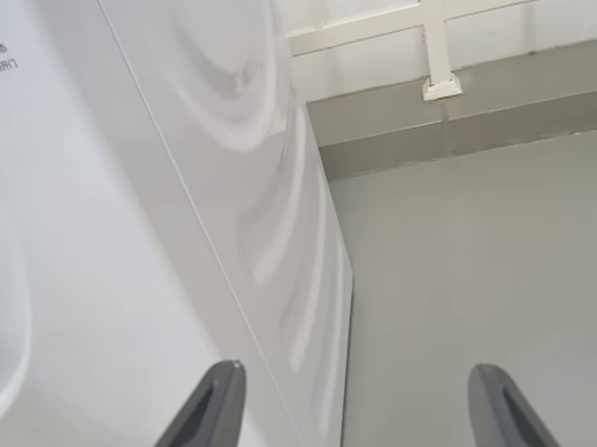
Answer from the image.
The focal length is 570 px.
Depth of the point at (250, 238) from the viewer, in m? 0.413 m
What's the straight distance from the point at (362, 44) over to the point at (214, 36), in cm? 72.6 cm
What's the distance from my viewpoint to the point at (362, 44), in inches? 42.6 in
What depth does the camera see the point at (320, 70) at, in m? 1.116 m
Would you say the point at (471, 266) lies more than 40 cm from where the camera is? Yes
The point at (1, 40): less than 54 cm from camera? Yes
